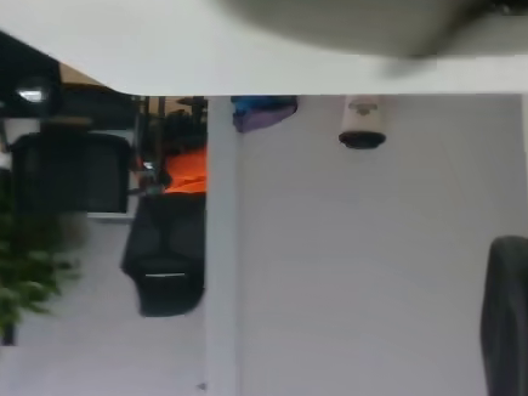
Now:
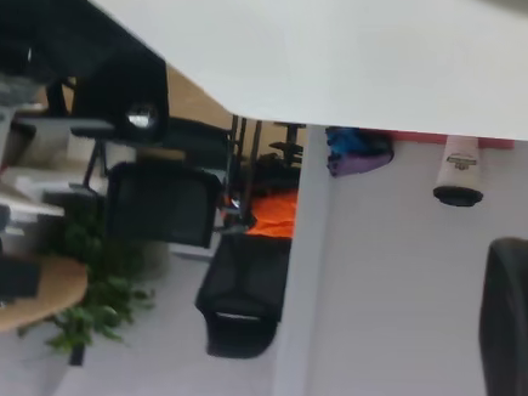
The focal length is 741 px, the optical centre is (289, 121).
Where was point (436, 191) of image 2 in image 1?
[341, 136]
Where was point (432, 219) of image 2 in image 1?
[340, 163]
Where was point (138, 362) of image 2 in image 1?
[69, 332]
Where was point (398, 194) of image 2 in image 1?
[306, 143]
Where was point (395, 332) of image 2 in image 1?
[314, 276]
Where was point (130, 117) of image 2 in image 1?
[21, 92]
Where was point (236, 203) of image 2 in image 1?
[148, 165]
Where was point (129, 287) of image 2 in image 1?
[51, 259]
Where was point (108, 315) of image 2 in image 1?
[34, 290]
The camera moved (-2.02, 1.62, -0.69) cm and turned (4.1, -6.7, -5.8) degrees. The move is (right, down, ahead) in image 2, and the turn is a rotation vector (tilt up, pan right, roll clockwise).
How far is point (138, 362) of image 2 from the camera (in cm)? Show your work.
Match in image 1: (69, 332)
Lens distortion: small
Without the rotation = (69, 332) rotated by (-4.1, 6.7, 5.8) degrees = (134, 364)
Disparity in x = 134 - 138 = -4 px, too small to triangulate
Depth by eye ≈ 482.4 cm
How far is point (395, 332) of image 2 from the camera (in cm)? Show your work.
Match in image 1: (314, 276)
Lens distortion: small
Without the rotation = (314, 276) rotated by (-4.1, 6.7, 5.8) degrees = (384, 340)
Disparity in x = 384 - 395 = -11 px
Pixels from centre = 384 - 289 = 95 px
Depth = (focal length * move right - pixels from centre * move ahead) / disparity = (741 * (-2.02) - 95 * (-0.69)) / (-11) = (-1496.82 - (-65.55)) / (-11) = -1431.27 / (-11) = 130.1 cm
